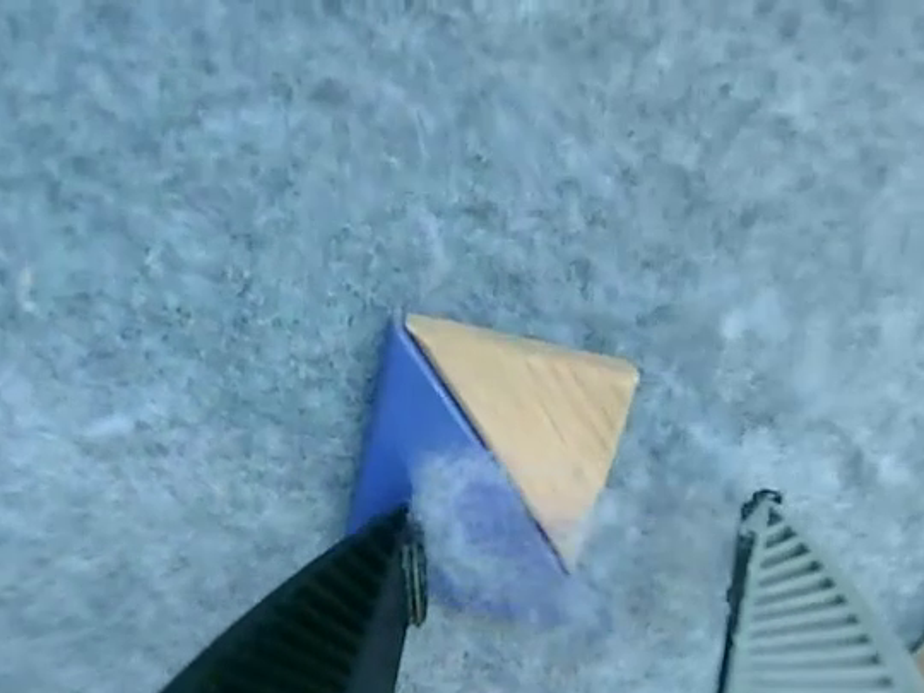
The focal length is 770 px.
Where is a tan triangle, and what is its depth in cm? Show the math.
Pixel: (546, 406)
Edges: (486, 443), (612, 358)
Size in the image = √((612 − 486)² + (443 − 358)²) = 152 px
True size ≈ 2.3 cm
Distance = focal length × true size ÷ size in the image = 770 × 2.3 ÷ 152 = 11.7 cm
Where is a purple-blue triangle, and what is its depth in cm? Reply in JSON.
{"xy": [418, 423], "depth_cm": 11.5}
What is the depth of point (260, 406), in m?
0.121
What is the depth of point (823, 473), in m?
0.125
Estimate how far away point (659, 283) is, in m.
0.113
